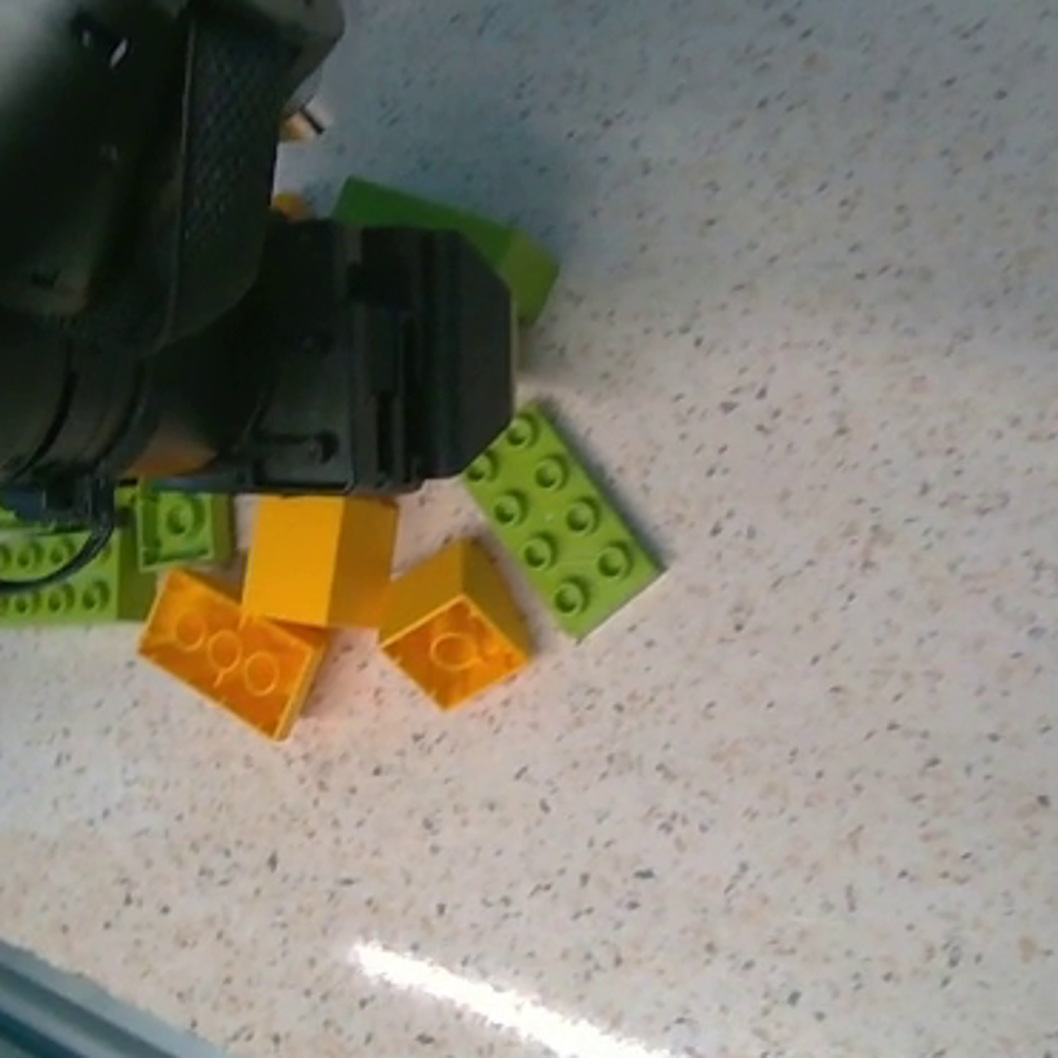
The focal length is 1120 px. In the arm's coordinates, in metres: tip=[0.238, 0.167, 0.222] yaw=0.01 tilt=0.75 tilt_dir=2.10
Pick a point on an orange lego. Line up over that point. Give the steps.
Orange lego: pixel (255, 665)
Where the gripper would land: (877, 781)
Offset right in the picture ≈ -0.180 m
Offset up in the picture ≈ 0.033 m
Picture right, in the arm's axes = (cos(yaw), sin(yaw)) = (cos(0.01), sin(0.01)) = (1.000, 0.010)
Picture up, in the arm's axes = (-sin(yaw), cos(yaw)) = (-0.010, 1.000)
Move = offset right × picture right + offset up × picture up = -0.180 × (1.000, 0.010) + 0.033 × (-0.010, 1.000) = (-0.180, 0.031) m
New position = tip + move = (0.238, 0.167) + (-0.180, 0.031) = (0.058, 0.198) m
Distance to move = √((-0.180)² + 0.031²) = 0.183 m
Lined up before moving (within 0.02 m)? 0.183 ≥ 0.02, so no
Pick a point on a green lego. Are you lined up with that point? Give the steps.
Green lego: pixel (583, 560)
Where the gripper would land: (877, 781)
Offset right in the picture ≈ -0.074 m
Offset up in the picture ≈ 0.060 m
Picture right, in the arm's axes = (cos(yaw), sin(yaw)) = (cos(0.01), sin(0.01)) = (1.000, 0.010)
Picture up, in the arm's axes = (-sin(yaw), cos(yaw)) = (-0.010, 1.000)
Move = offset right × picture right + offset up × picture up = -0.074 × (1.000, 0.010) + 0.060 × (-0.010, 1.000) = (-0.075, 0.059) m
New position = tip + move = (0.238, 0.167) + (-0.075, 0.059) = (0.163, 0.226) m
Distance to move = √((-0.075)² + 0.059²) = 0.095 m
Lined up (within 0.02 m)? 0.095 ≥ 0.02, so no
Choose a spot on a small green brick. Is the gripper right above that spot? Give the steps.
Small green brick: pixel (183, 529)
Where the gripper would land: (877, 781)
Offset right in the picture ≈ -0.220 m
Offset up in the picture ≈ 0.080 m
Picture right, in the arm's axes = (cos(yaw), sin(yaw)) = (cos(0.01), sin(0.01)) = (1.000, 0.010)
Picture up, in the arm's axes = (-sin(yaw), cos(yaw)) = (-0.010, 1.000)
Move = offset right × picture right + offset up × picture up = -0.220 × (1.000, 0.010) + 0.080 × (-0.010, 1.000) = (-0.221, 0.078) m
New position = tip + move = (0.238, 0.167) + (-0.221, 0.078) = (0.017, 0.245) m
Distance to move = √((-0.221)² + 0.078²) = 0.234 m
Lined up (within 0.02 m)? 0.234 ≥ 0.02, so no
